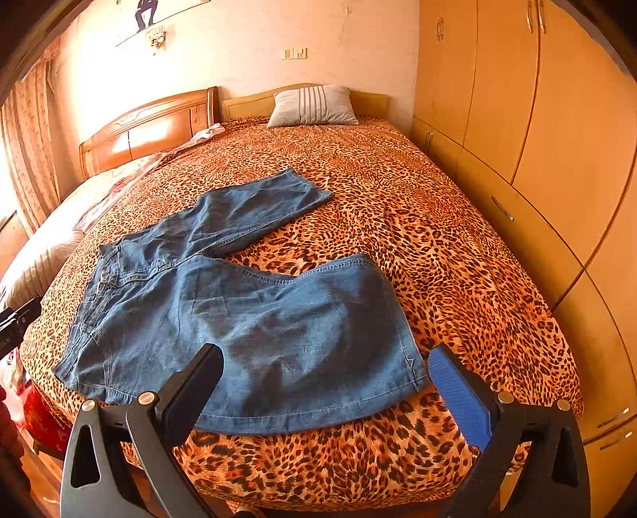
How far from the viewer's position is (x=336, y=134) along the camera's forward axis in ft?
3.080

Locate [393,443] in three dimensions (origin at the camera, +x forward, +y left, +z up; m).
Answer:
(0.201, -0.070, -0.178)

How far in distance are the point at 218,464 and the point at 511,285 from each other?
52.1 centimetres

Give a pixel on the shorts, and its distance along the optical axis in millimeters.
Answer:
[278, 318], 281 millimeters

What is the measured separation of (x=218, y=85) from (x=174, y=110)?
35.2 cm

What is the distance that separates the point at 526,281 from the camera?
0.367m

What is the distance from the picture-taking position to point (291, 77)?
1.089 m

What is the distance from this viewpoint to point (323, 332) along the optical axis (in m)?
0.266

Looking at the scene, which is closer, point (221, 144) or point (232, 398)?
point (232, 398)

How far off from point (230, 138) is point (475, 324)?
1.174 meters

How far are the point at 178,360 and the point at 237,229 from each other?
0.261m

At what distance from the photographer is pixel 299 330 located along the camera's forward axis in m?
0.270

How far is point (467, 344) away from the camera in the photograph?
0.283m

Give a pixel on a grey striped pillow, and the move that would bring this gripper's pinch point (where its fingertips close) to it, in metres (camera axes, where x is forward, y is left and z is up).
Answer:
(315,106), offset (0.926, 0.057, 0.898)

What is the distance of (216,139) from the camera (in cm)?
97.7

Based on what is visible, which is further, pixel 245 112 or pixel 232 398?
pixel 245 112

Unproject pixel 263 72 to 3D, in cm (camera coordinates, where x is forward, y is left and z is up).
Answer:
(105.5, 37.1, 118.5)

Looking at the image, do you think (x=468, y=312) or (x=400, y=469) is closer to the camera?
(x=400, y=469)

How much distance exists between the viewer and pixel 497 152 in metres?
0.639
